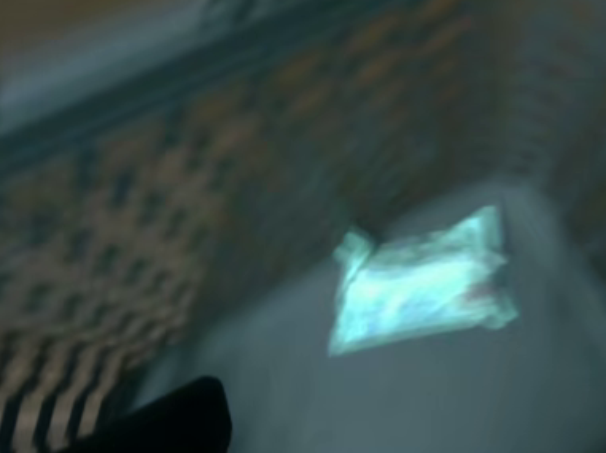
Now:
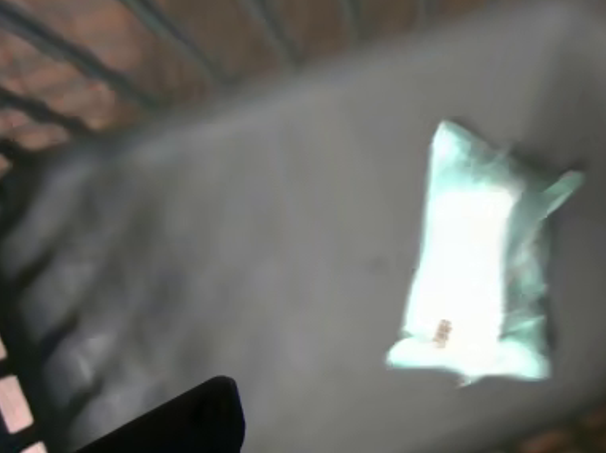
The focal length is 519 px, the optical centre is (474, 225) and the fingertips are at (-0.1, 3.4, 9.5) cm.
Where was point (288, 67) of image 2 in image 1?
[299, 271]
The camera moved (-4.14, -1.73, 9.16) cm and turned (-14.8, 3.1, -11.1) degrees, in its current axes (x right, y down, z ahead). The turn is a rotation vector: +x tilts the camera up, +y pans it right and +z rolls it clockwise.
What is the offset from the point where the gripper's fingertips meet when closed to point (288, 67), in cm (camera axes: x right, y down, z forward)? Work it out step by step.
Match in image 1: (299, 271)
Lens distortion: too large to triangulate
Depth by eye ≈ 27.0 cm
Right of the camera = (x - centre x) · depth / focal length = (288 - 474) · 27.0 / 519 = -9.7 cm
Down from the camera = (y - centre y) · depth / focal length = (67 - 225) · 27.0 / 519 = -8.2 cm
From the fingertips = (right, down, depth) - fingertips = (-9.7, -8.2, 27.0) - (-0.1, 3.4, 9.5) = (-9.6, -11.6, 17.5) cm
Between the fingers? no
